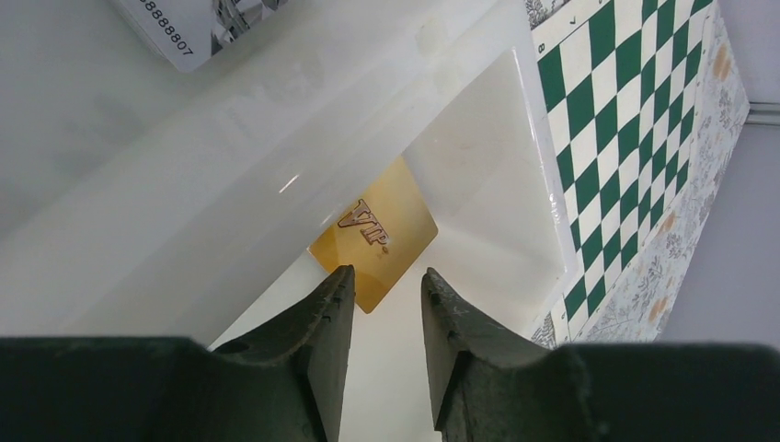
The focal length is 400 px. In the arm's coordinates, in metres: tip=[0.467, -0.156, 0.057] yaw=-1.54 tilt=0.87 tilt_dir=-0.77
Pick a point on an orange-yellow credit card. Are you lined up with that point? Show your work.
Orange-yellow credit card: pixel (383, 232)
Going straight down, the gripper lands at: (342, 252)
Gap right in the picture ~ 0.021 m
Gap up in the picture ~ 0.005 m
Picture right, in the arm's axes = (cos(yaw), sin(yaw)) = (cos(-1.54), sin(-1.54)) = (0.031, -1.000)
Picture up, in the arm's axes = (-sin(yaw), cos(yaw)) = (1.000, 0.031)
Move = gap right * picture right + gap up * picture up = 0.021 * (0.031, -1.000) + 0.005 * (1.000, 0.031) = (0.006, -0.021) m
Goal = tip + move = (0.467, -0.156) + (0.006, -0.021) = (0.473, -0.177) m
Length of the move = sqrt(0.006**2 + (-0.021)**2) = 0.022 m
Lined up (within 0.02 m)? 0.022 >= 0.02, so no
